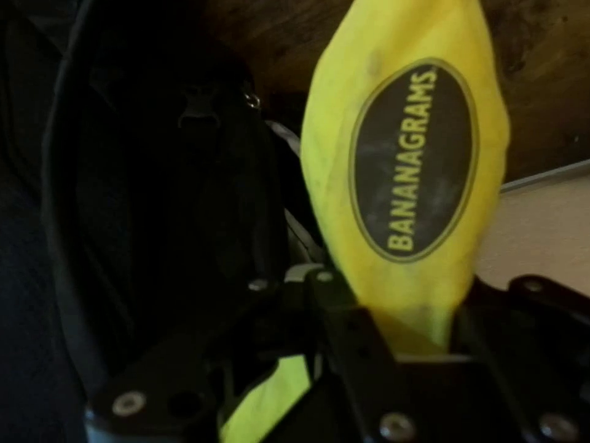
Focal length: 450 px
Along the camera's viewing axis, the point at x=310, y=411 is 8 centimeters out.
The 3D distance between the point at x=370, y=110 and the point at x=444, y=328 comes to 6 centimeters.
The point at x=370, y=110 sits 12 centimeters from the camera.
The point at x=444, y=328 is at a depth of 11 centimeters.
